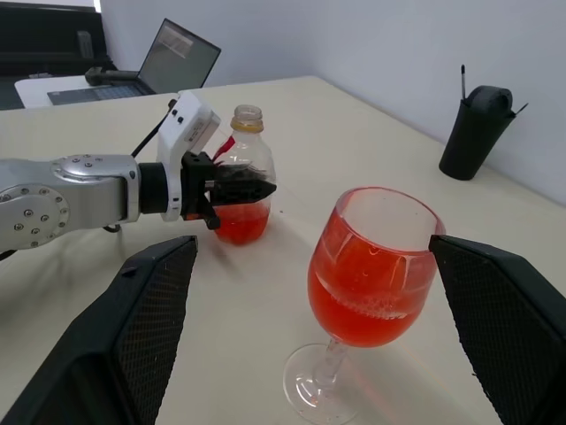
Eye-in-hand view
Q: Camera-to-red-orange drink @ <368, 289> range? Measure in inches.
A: roughly 6.7 in
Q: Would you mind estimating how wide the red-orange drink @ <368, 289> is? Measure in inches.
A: roughly 2.5 in
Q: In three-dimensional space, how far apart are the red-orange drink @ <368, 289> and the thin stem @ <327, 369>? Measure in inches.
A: roughly 6.0 in
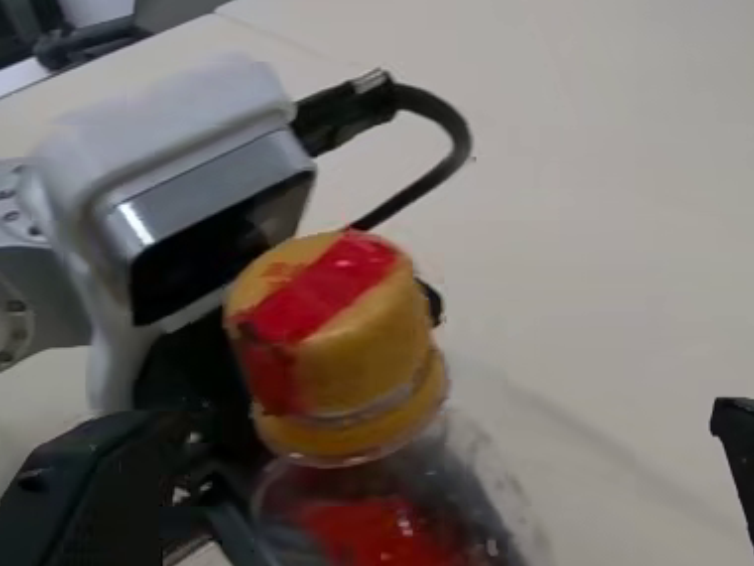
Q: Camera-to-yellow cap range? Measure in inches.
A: roughly 4.3 in
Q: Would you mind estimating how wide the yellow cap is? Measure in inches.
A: roughly 1.1 in
